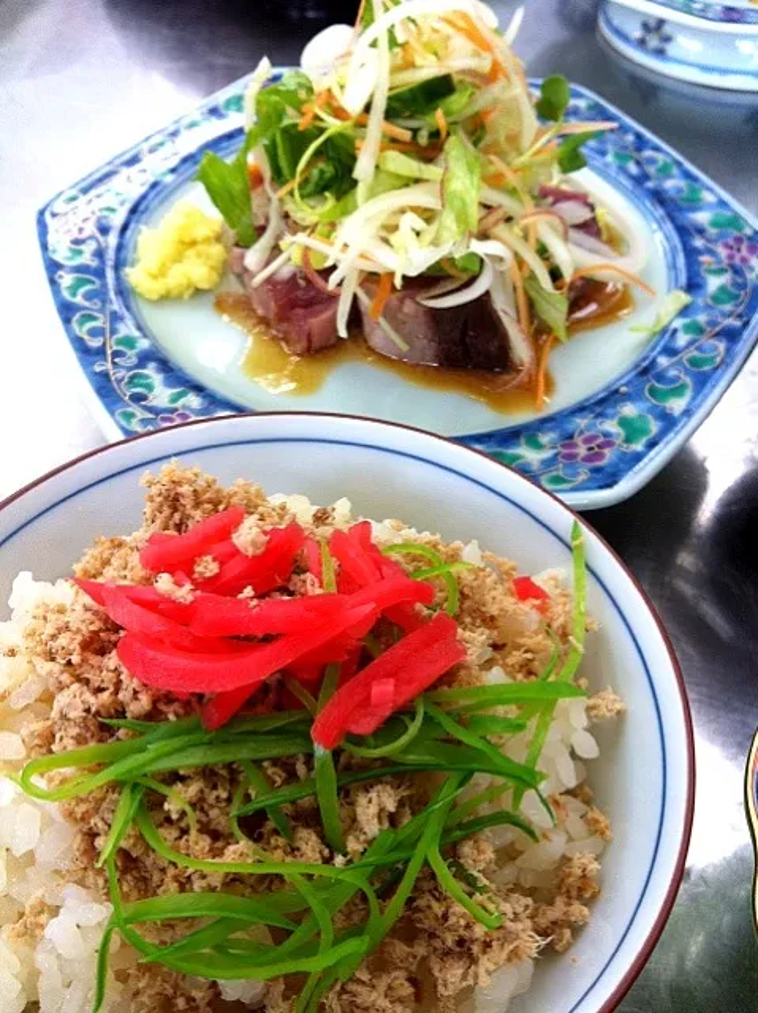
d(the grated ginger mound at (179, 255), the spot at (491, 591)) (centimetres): 20.3
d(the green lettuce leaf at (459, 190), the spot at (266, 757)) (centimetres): 21.6
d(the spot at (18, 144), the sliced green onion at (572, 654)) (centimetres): 35.8
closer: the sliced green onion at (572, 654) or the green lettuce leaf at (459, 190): sliced green onion
